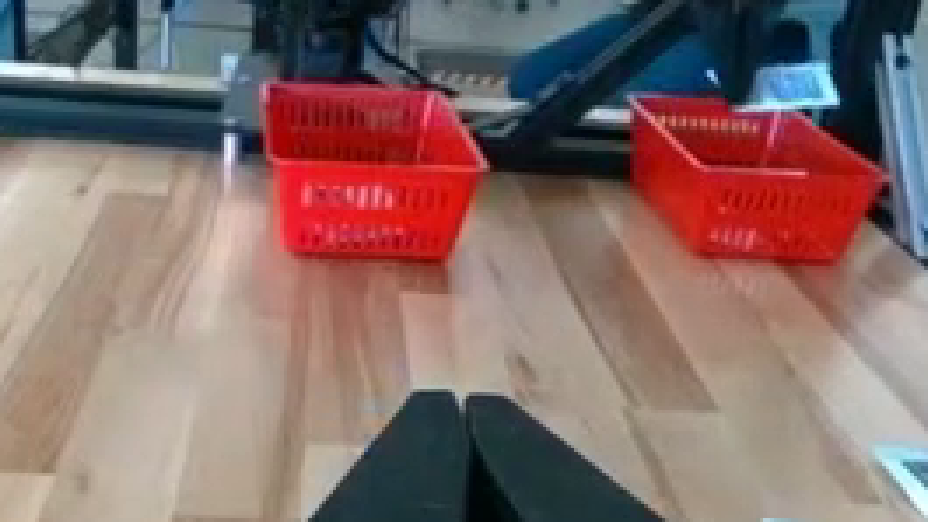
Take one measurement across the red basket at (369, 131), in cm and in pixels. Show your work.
Physical size: about 10.6 cm
Edges: (275, 168), (478, 176)
Size in the image = sqrt((478 - 275)^2 + (176 - 168)^2) = 203 px
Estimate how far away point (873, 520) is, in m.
0.422
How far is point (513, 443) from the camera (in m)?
0.093
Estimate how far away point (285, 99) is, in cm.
69.5
